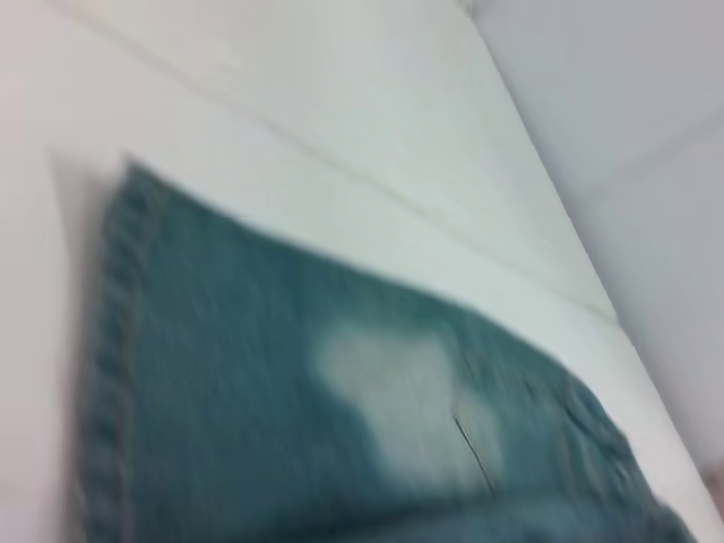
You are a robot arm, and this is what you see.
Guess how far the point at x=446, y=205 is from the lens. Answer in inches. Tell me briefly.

The point at x=446, y=205 sits about 23.9in away.

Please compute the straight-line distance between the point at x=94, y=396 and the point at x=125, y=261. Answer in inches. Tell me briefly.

Around 2.4in.

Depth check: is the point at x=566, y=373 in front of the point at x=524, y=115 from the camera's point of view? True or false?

True.

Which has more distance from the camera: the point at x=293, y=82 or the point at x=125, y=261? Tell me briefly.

The point at x=293, y=82 is further.

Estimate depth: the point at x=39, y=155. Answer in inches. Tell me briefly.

The depth is 10.6in.

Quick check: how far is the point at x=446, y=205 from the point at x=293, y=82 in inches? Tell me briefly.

It's about 7.4in.

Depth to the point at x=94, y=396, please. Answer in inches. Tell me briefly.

About 9.1in.

